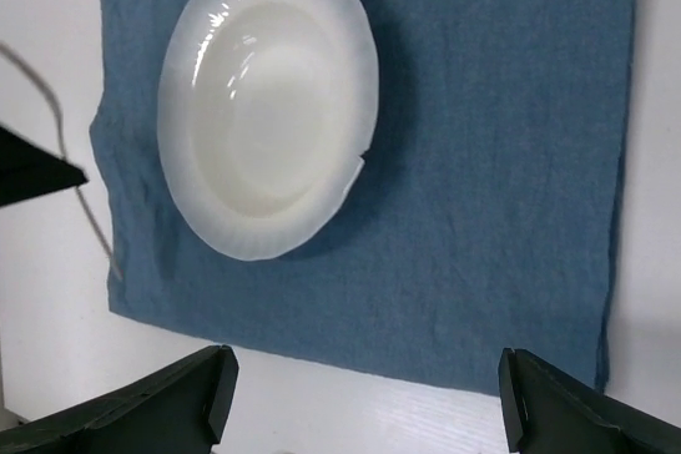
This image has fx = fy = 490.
In a top-bottom mirrored copy of this photo, which side shows the cloth at (468, 243), right or left?
Answer: Right
If the camera turned away from the cloth at (468, 243) by mistake, from which edge of the view would the cloth at (468, 243) leave, right or left?
Answer: Right
